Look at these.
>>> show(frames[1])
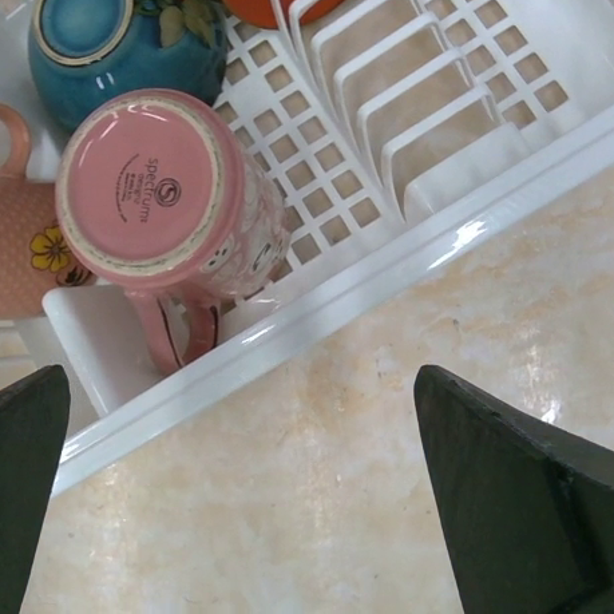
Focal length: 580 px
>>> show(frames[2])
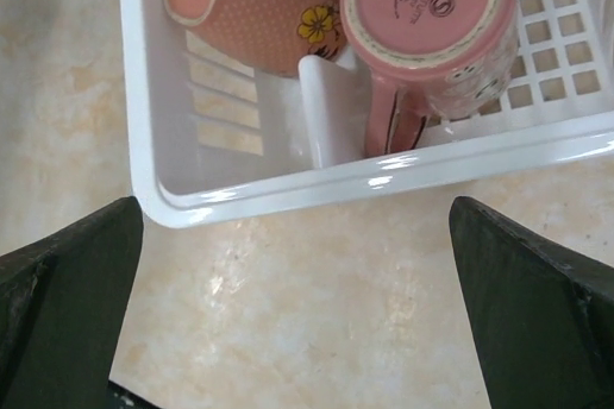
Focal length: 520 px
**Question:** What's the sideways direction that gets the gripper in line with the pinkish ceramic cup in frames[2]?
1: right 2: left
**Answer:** 1: right

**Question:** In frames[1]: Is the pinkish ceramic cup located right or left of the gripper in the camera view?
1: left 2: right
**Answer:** 1: left

